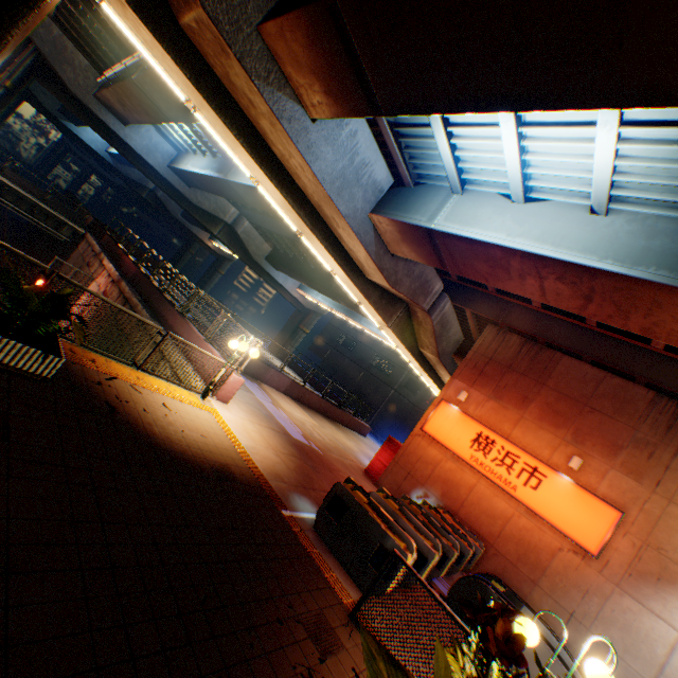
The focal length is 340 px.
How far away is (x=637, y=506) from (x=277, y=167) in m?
15.0

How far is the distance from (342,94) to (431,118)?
2.17 m

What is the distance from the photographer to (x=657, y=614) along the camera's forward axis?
9305mm

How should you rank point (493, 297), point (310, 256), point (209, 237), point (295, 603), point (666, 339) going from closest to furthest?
point (295, 603) → point (666, 339) → point (493, 297) → point (310, 256) → point (209, 237)

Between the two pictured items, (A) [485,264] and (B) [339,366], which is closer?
(A) [485,264]

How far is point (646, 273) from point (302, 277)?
25337 millimetres

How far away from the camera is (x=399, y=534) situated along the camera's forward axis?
6391 mm

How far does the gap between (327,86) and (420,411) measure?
39.3 metres

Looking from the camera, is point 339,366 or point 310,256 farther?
point 339,366

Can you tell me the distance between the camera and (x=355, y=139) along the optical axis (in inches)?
380

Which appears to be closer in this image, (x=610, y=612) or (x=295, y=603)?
(x=295, y=603)

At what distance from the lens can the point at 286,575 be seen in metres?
5.06

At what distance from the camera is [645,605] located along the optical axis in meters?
9.48

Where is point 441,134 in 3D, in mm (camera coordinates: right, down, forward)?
(2441, -4894, 8094)

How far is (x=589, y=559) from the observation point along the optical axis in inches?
411

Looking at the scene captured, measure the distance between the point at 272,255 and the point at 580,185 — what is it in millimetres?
29107

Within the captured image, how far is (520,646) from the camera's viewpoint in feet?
3.31

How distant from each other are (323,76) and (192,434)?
8.03 metres

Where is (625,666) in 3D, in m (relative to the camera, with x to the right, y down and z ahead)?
(7.76, 8.88, 9.18)

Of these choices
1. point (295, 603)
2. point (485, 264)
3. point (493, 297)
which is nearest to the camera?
point (295, 603)

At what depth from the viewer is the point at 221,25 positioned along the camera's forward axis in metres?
6.70

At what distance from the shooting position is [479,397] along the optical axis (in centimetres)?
1423

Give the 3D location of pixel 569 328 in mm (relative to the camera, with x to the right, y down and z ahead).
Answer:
(9362, -409, 13773)
